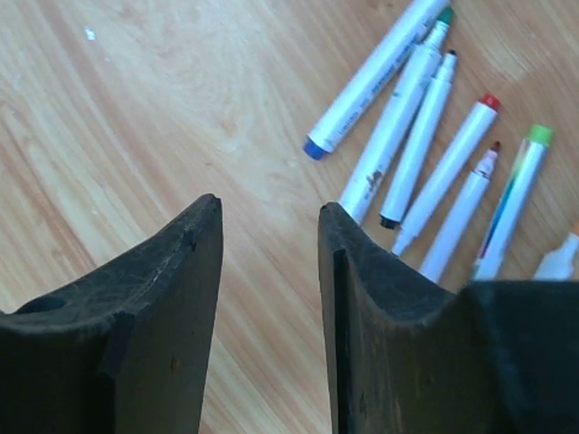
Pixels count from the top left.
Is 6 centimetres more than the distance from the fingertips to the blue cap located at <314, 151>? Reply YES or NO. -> NO
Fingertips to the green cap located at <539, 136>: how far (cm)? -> 13.9 centimetres
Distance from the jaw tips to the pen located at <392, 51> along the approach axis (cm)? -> 9.9 centimetres
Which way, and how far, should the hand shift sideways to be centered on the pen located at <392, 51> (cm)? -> right by 5.1 centimetres
